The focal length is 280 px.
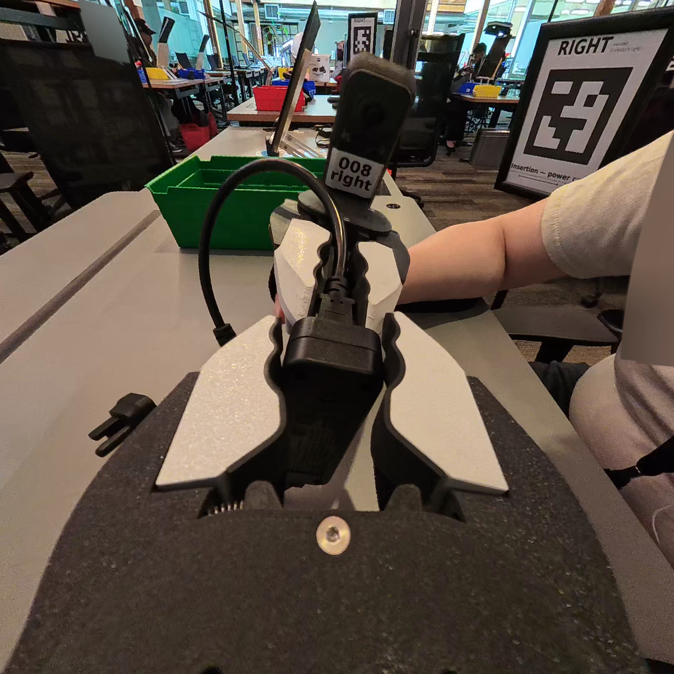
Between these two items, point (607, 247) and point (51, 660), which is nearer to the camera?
point (51, 660)

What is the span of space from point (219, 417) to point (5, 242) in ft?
9.273

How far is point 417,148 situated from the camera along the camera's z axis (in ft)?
6.545

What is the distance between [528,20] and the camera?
4402 millimetres

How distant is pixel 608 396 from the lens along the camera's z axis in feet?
1.124

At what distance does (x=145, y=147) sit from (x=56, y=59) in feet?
1.133

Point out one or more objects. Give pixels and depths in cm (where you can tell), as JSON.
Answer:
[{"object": "framed marker board", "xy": [583, 109], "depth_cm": 57.2}, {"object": "grey table", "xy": [109, 291], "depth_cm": 39.7}, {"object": "green bin", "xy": [218, 211]}, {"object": "black plug", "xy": [335, 302], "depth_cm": 13.1}, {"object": "short black power strip block", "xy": [328, 361], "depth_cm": 10.1}]

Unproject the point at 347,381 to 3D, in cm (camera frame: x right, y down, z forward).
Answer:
(0.4, 1.6, 10.5)

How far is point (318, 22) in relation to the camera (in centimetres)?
77.8

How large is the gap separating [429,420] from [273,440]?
0.041 meters

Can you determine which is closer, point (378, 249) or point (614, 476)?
point (378, 249)

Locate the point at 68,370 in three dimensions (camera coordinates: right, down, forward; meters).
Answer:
(-0.280, 0.035, 0.295)

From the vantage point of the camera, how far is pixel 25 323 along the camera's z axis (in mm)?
344

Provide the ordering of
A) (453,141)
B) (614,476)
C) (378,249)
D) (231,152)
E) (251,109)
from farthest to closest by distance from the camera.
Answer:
(453,141) → (251,109) → (231,152) → (614,476) → (378,249)

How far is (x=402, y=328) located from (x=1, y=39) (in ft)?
6.015

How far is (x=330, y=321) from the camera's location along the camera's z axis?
115 mm

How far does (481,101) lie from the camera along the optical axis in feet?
11.359

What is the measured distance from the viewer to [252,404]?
0.080 meters
